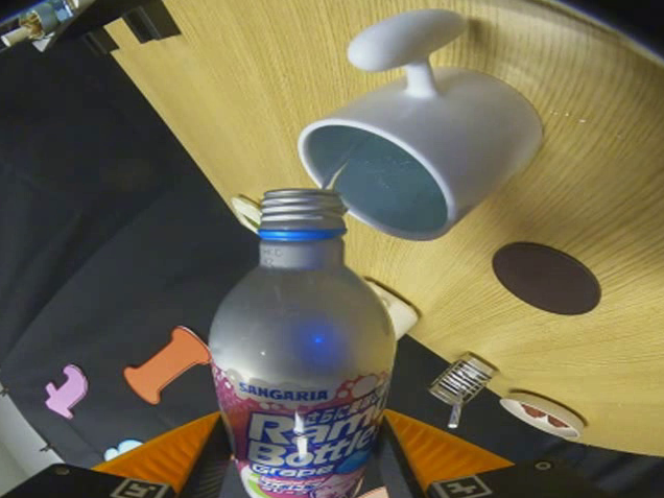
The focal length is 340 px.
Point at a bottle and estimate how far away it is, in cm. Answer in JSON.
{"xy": [304, 329], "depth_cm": 9.2}
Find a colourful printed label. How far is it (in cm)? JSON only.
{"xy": [304, 426], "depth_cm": 9.7}
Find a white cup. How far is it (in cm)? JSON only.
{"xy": [433, 139], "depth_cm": 8.0}
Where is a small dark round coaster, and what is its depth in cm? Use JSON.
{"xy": [545, 277], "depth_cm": 17.9}
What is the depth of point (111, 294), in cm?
68.1
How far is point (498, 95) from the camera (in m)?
0.086
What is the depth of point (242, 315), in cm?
9.8
